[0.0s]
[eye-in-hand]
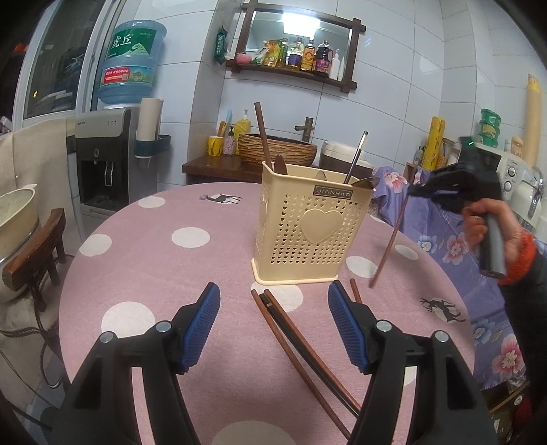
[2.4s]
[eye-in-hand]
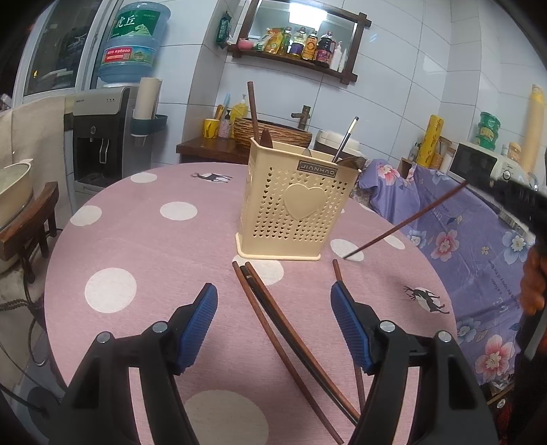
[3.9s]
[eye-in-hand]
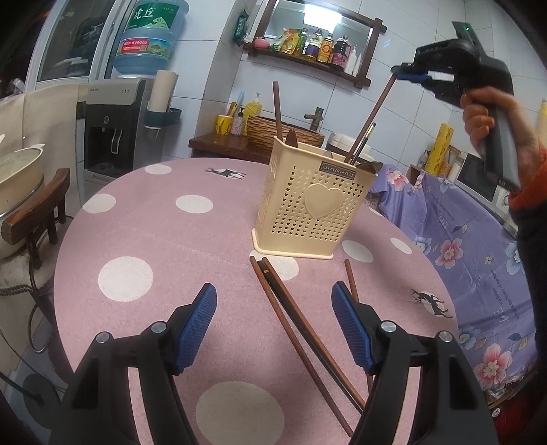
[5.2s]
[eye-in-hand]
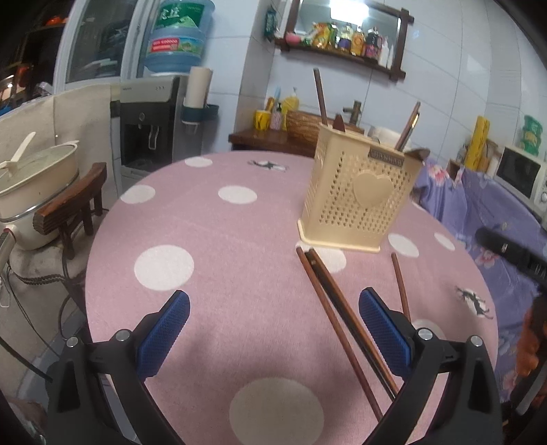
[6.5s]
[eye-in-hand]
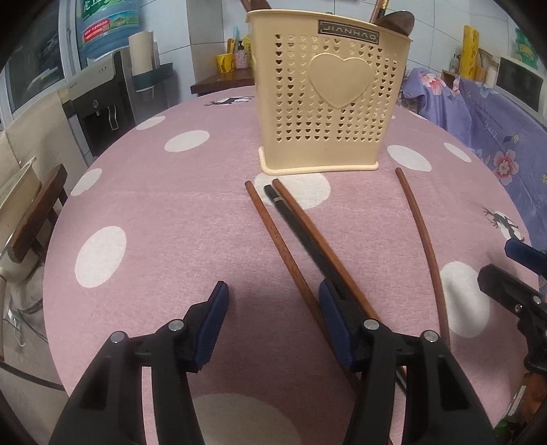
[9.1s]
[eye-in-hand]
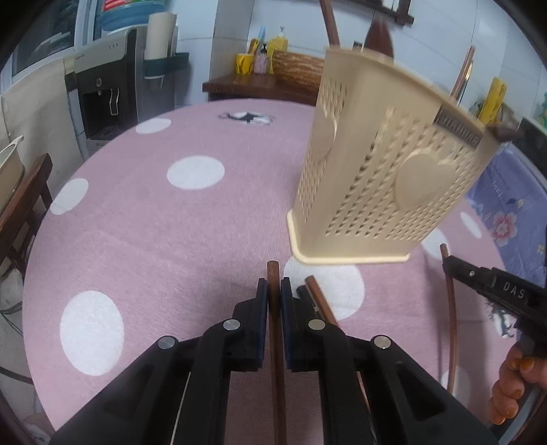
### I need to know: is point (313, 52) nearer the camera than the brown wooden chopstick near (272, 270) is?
No.

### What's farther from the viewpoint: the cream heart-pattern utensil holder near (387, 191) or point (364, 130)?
The cream heart-pattern utensil holder near (387, 191).

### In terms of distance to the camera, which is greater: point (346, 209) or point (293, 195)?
Point (293, 195).

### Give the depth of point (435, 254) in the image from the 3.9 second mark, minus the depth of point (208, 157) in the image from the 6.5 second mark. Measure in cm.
55.3 cm.

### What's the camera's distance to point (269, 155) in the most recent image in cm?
28.3 cm.

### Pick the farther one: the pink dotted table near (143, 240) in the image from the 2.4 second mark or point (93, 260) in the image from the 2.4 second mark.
The pink dotted table near (143, 240) in the image from the 2.4 second mark.

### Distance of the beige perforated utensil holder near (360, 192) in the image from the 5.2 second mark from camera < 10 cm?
No.

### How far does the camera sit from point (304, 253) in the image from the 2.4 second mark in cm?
31.9 cm.

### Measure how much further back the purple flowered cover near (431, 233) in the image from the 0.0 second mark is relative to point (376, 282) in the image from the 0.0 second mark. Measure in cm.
54.7 cm.

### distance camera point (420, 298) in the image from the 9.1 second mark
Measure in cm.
16.3 cm.

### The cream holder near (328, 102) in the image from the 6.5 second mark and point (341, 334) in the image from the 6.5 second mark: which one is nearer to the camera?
Point (341, 334) in the image from the 6.5 second mark.

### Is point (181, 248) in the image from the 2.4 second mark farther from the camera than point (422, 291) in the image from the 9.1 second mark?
Yes.

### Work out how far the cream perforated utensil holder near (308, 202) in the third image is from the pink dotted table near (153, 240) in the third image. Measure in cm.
21.5 cm.

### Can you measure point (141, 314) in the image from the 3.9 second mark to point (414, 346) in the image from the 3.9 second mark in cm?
21.6 cm.

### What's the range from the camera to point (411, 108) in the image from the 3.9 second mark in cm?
103.9 cm.

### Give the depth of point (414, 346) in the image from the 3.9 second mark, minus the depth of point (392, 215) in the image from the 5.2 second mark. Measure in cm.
-20.9 cm.

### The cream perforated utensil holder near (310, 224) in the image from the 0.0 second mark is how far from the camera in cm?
25.4 cm.

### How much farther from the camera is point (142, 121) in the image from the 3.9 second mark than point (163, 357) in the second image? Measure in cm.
58.3 cm.

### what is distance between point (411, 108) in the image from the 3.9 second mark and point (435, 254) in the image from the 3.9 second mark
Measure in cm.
95.8 cm.

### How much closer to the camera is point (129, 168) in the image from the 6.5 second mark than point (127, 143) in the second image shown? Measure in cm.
41.2 cm.

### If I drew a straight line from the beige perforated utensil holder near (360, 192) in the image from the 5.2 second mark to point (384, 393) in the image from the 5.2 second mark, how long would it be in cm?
22.5 cm.

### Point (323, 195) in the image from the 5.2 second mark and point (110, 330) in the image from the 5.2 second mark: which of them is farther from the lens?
Point (323, 195) in the image from the 5.2 second mark.

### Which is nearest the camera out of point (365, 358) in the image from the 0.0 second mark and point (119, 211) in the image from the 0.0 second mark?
Point (365, 358) in the image from the 0.0 second mark.

